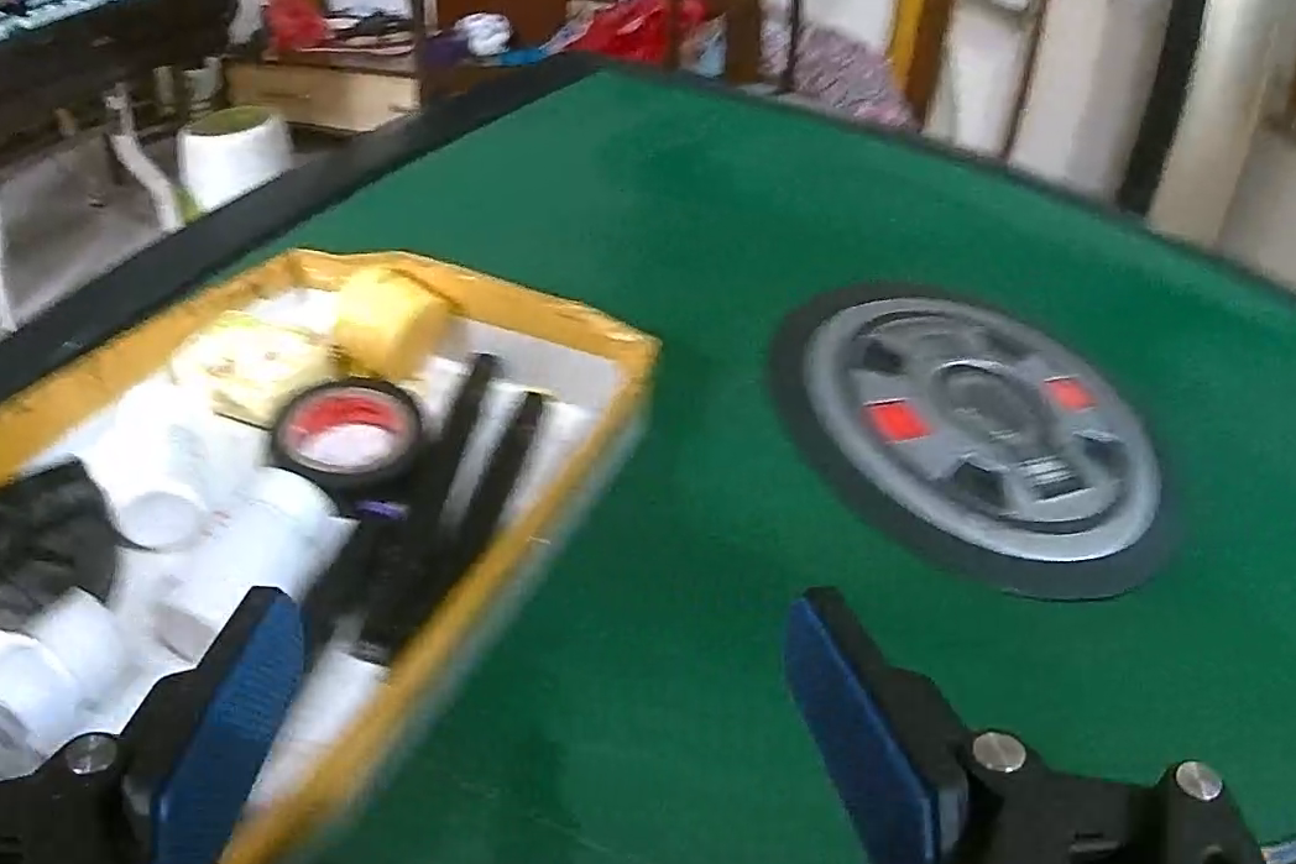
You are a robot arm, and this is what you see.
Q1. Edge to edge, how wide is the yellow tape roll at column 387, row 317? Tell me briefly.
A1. roughly 4.4 centimetres

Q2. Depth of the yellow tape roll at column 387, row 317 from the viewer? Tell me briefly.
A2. 29.4 centimetres.

